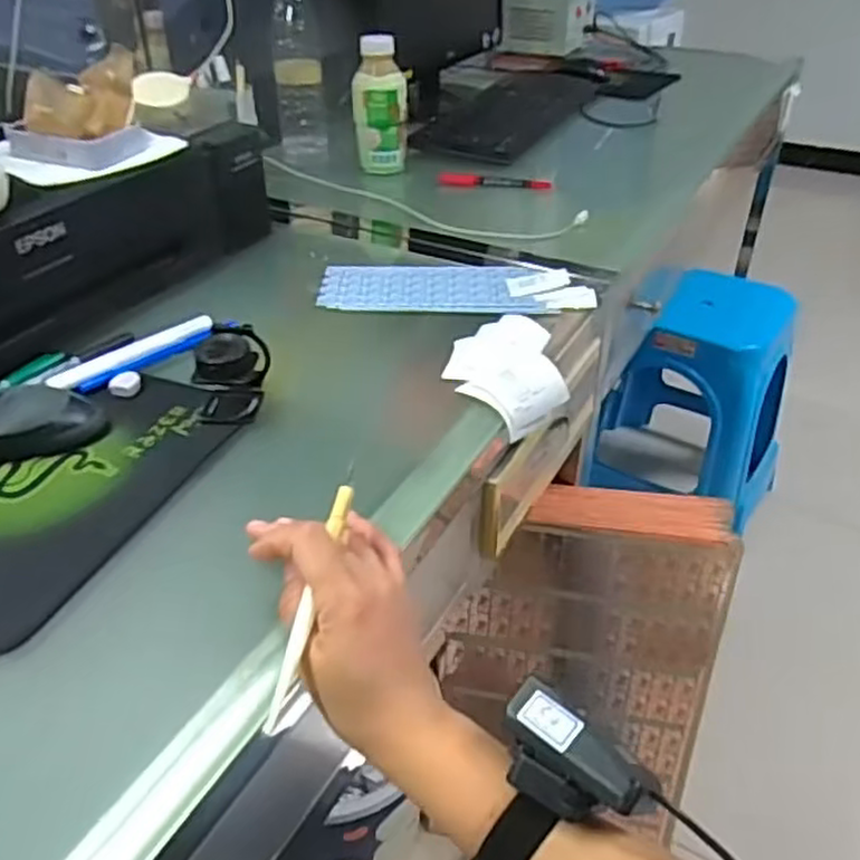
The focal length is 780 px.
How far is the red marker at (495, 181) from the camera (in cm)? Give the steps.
Edges: (437, 179), (552, 183)
Actual size across the line of sight ≈ 14.7 cm
Apparent size = sqrt((552 - 437)^2 + (183 - 179)^2) = 115 px
Distance = focal length * actual size / apparent size = 780 * 14.7 / 115 = 99.7 cm
